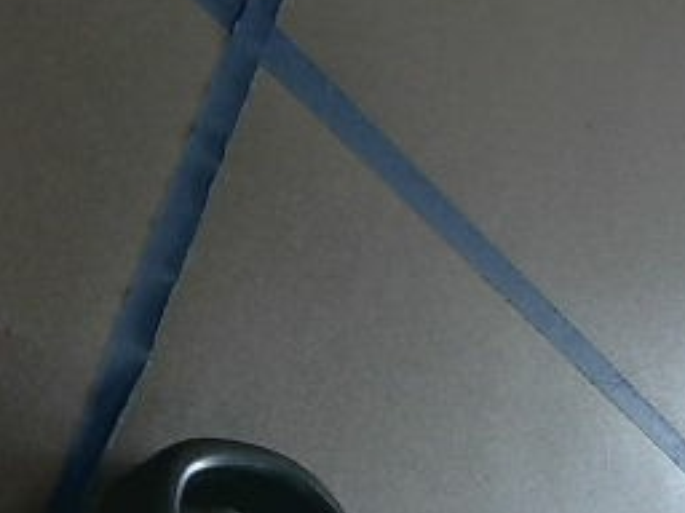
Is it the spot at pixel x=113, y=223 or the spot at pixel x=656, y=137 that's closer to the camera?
The spot at pixel x=113, y=223 is closer.
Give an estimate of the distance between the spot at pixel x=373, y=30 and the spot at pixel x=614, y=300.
Around 5.4 inches.
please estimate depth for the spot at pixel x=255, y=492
Close to 9.3 inches.
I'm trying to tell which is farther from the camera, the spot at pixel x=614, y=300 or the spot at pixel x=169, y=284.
The spot at pixel x=614, y=300, I'd say.
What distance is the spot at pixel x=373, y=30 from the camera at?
I'd say 11.6 inches.
